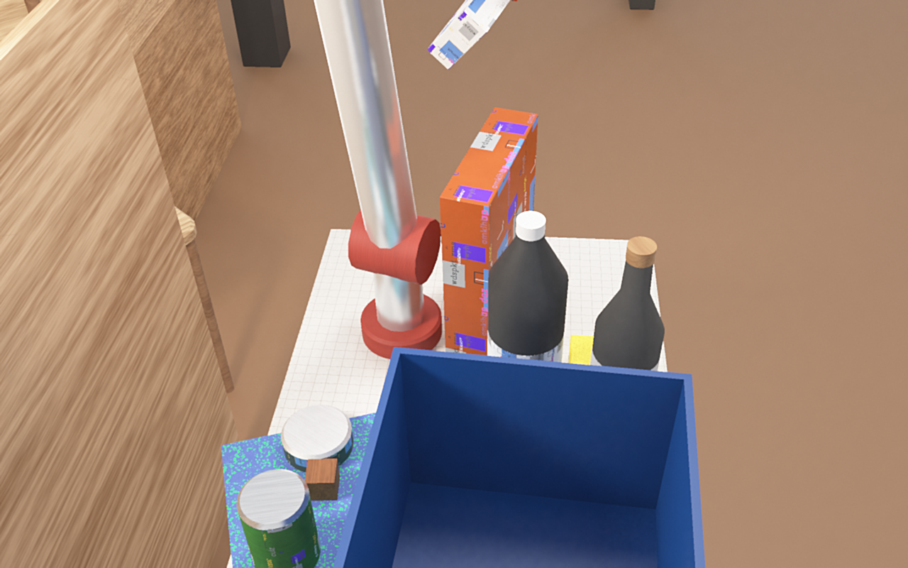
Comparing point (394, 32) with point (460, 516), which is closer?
point (460, 516)

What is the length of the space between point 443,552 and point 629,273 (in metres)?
0.367

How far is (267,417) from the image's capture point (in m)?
1.974

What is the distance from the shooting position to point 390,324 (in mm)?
1204

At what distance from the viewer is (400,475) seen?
3.227 feet

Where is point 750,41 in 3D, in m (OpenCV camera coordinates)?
(1.075, -0.877, 3.263)

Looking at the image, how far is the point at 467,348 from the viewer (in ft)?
3.821

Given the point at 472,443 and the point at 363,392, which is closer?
the point at 472,443

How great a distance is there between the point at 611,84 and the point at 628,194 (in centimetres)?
63.6

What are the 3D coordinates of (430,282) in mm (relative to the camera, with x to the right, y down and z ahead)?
(-34, -2, 1336)

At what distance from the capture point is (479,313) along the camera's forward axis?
1.116 meters

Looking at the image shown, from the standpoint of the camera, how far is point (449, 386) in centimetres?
94.2

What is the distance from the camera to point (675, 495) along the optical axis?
87.7 centimetres

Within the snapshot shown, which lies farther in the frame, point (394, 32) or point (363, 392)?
point (394, 32)

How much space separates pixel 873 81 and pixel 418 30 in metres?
1.604

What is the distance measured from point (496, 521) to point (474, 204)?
0.358 m

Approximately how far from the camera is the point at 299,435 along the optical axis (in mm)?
1078
